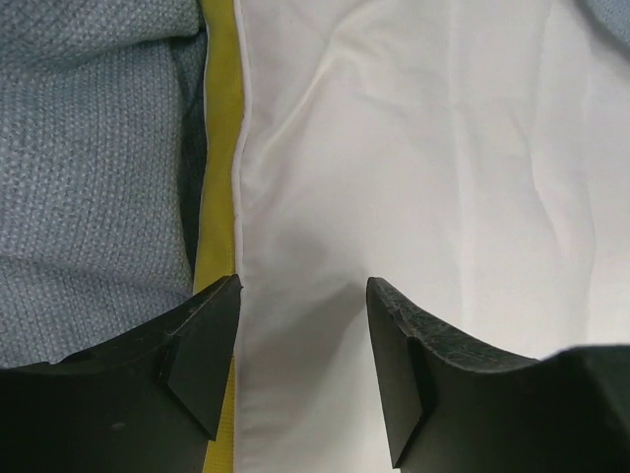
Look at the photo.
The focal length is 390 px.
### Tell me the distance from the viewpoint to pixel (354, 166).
6.7 in

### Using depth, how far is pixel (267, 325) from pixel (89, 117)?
3.9 in

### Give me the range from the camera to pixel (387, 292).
4.9 in

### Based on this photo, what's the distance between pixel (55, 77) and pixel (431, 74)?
6.1 in

